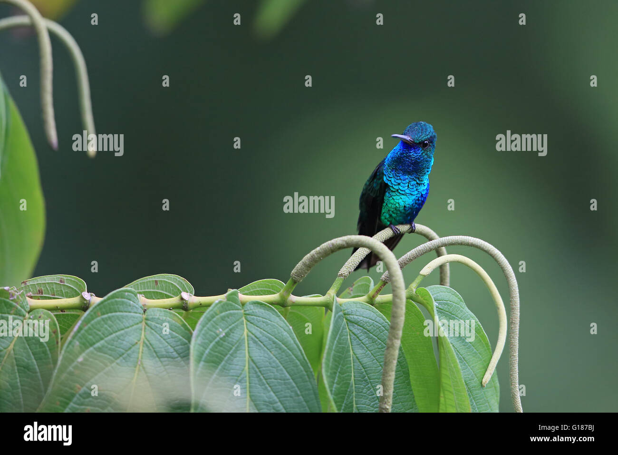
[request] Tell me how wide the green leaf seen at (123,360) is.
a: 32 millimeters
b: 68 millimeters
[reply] b
